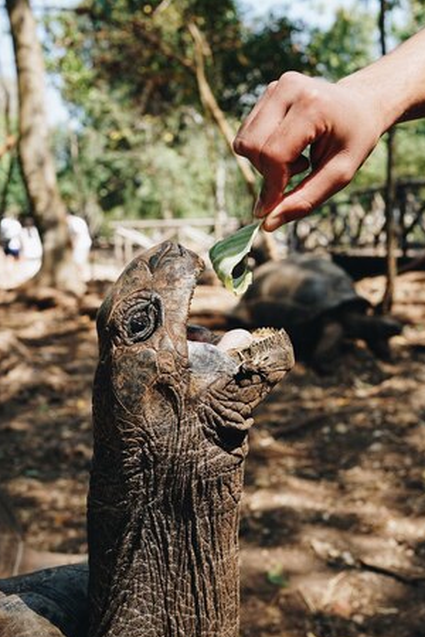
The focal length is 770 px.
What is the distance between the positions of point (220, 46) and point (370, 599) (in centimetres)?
1051

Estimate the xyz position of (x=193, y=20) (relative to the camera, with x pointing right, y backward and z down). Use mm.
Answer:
(-268, -10592, -4154)

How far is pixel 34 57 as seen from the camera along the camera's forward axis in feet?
30.9

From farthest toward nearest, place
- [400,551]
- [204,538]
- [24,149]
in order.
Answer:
1. [24,149]
2. [400,551]
3. [204,538]

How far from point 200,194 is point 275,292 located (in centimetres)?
2111

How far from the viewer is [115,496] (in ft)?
4.43

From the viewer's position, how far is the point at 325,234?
14.5 metres

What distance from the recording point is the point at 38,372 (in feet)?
20.5

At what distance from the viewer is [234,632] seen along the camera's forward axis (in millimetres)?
1409

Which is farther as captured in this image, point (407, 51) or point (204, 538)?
point (204, 538)

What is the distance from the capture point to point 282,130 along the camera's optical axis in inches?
35.7

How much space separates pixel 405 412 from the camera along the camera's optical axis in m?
5.37

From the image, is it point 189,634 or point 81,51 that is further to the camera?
point 81,51

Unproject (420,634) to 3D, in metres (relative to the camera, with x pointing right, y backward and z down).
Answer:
(0.78, -2.92, 1.18)

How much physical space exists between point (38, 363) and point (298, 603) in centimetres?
389

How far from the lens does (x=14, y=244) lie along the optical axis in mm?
18002

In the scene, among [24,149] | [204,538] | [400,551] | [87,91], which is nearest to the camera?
[204,538]

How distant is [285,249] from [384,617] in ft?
44.4

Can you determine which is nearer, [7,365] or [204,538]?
[204,538]

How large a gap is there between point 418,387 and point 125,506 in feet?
15.9

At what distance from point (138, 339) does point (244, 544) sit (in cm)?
274

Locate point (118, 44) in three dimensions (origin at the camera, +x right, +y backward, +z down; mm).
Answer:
(-1632, -13214, -4743)

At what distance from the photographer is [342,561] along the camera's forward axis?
357 centimetres
